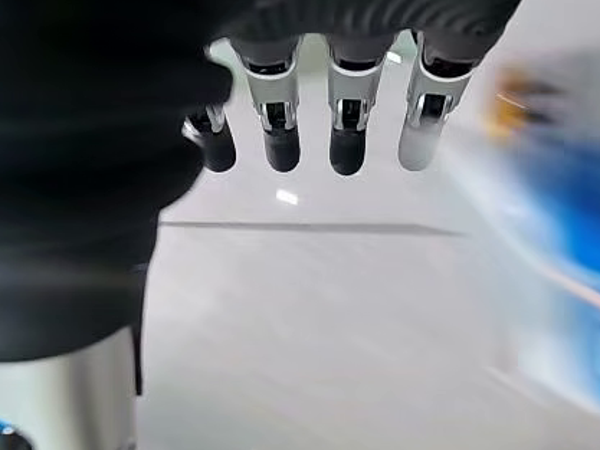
Estimate the camera's range to the point at column 10, row 325. [inches]
=> 2.6 inches
Looking at this photo, what's the depth of the point at column 266, row 88? [inches]
=> 6.6 inches
Please report the distance between the lens and the point at column 131, row 299. [inches]
=> 3.1 inches
Would the point at column 49, row 249 be more than 1 inch from the camera in this shot? Write 1 for yes and 0 for no.
=> 1
Which has the larger distance to the camera, the point at column 409, row 134 or the point at column 104, row 160?
=> the point at column 409, row 134
Please estimate how far the point at column 131, row 299 lies from the point at column 409, row 134. [inches]
=> 4.9 inches
At what distance from the camera does the point at column 94, row 387 appear? [inches]
=> 3.0 inches
What's the 3D distance the point at column 49, row 249 to the point at column 266, row 88? [inches]
=> 4.6 inches
